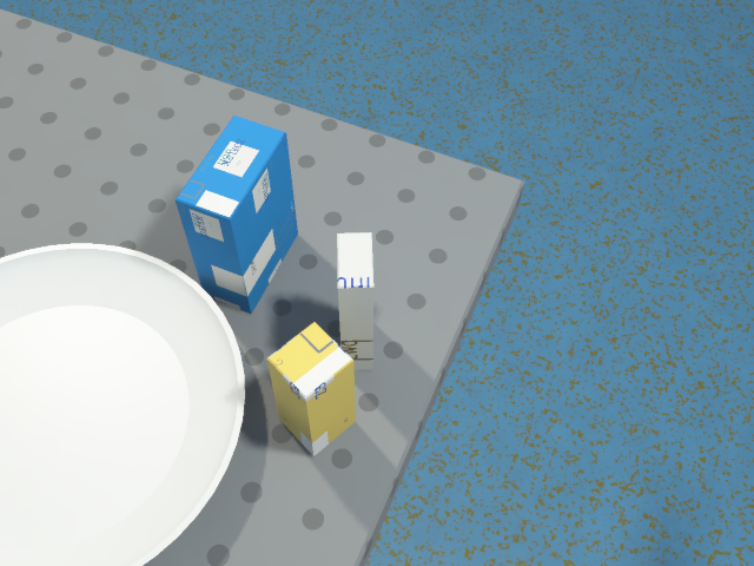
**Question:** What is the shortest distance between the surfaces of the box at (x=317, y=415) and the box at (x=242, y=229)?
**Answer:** 6.3 cm.

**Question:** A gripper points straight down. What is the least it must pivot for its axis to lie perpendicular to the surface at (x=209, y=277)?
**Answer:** 90 degrees.

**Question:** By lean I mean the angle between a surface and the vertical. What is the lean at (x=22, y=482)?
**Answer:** 90 degrees.

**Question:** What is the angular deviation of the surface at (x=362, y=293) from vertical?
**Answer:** 1 degree.

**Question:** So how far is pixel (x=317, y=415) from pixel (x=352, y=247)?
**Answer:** 8.5 cm.

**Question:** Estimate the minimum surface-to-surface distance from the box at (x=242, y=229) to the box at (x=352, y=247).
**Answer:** 5.1 cm.

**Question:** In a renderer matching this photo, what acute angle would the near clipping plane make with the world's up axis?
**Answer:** 57 degrees.

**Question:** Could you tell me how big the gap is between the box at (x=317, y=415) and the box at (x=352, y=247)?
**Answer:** 1.5 cm.

